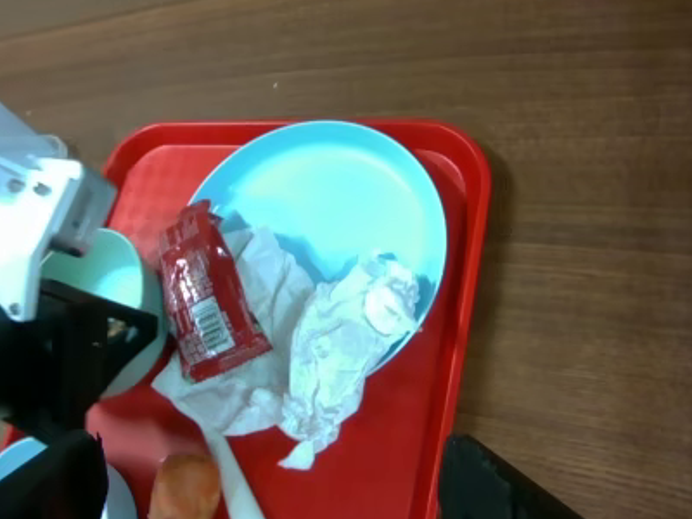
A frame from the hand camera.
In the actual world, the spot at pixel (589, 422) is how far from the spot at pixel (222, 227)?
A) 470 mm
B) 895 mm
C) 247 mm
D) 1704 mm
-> C
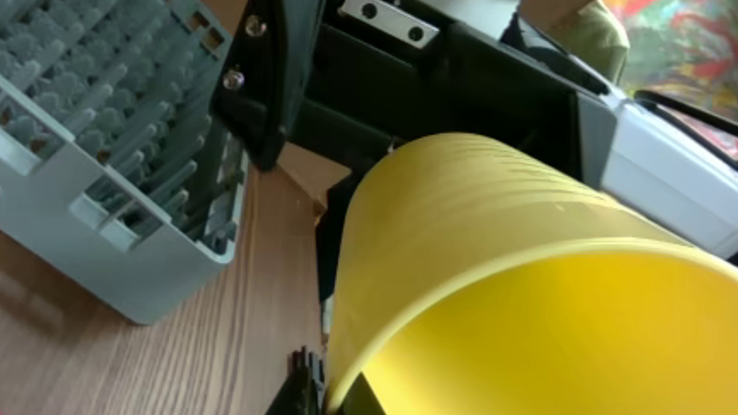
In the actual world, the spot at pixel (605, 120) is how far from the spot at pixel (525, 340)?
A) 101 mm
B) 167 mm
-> A
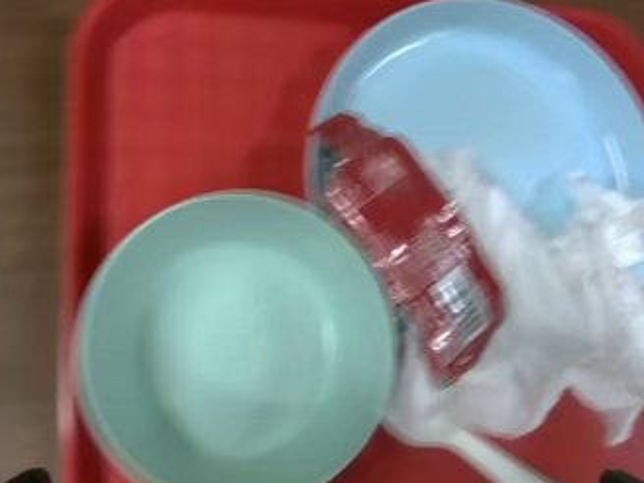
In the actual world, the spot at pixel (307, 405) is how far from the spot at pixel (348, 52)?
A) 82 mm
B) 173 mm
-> B
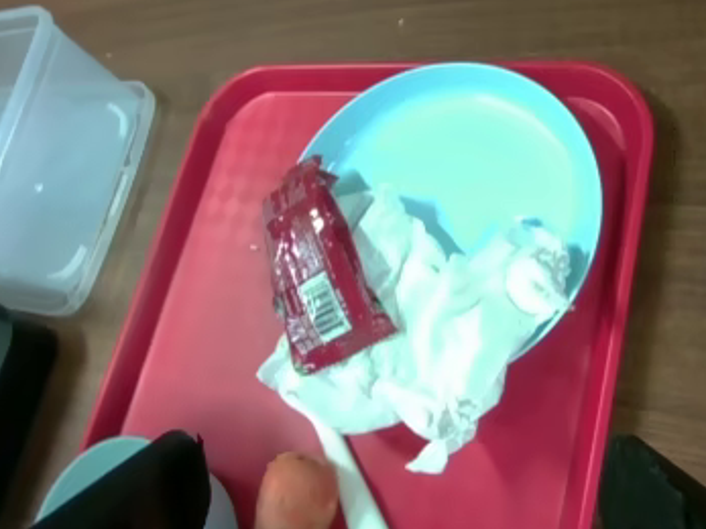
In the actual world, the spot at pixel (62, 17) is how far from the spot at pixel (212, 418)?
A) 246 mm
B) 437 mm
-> B
